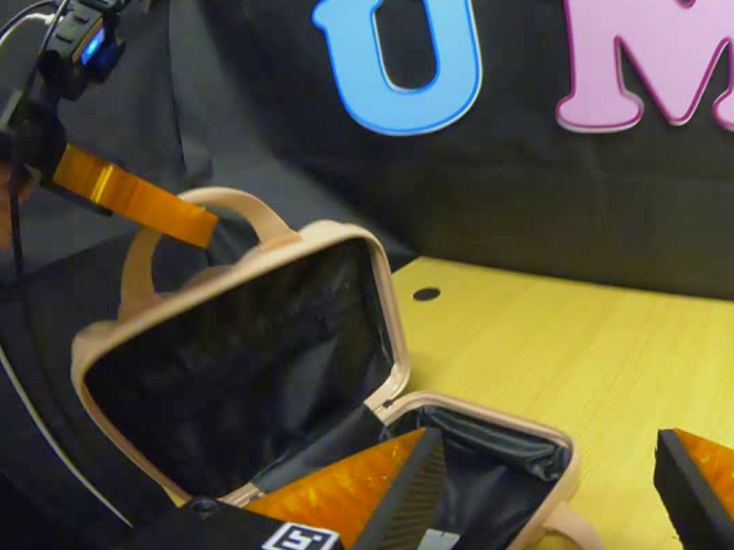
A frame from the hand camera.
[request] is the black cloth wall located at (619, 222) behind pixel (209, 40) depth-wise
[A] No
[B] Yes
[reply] A
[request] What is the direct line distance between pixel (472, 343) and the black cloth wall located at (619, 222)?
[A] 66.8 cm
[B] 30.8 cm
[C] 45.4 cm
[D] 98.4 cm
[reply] B
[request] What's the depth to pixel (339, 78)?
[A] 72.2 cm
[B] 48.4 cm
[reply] A
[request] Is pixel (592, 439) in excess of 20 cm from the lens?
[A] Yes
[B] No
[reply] A
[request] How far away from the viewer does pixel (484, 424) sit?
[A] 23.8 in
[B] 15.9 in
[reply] B
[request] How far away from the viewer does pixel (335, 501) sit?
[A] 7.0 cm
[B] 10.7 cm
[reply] B
